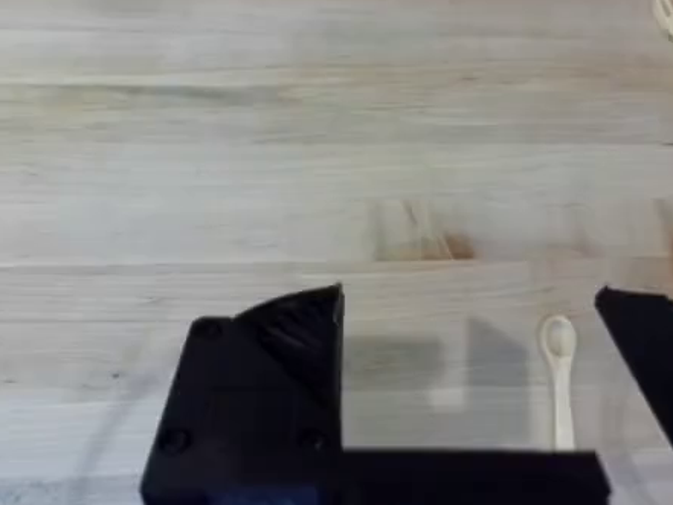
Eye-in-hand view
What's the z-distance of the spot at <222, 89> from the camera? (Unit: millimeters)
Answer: 427 millimeters
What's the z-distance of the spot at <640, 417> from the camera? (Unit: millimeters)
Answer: 389 millimeters
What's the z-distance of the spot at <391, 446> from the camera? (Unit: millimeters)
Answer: 375 millimeters
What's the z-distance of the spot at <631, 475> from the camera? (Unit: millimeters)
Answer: 379 millimeters
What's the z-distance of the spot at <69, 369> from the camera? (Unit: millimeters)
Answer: 372 millimeters
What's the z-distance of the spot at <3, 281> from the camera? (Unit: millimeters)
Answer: 383 millimeters
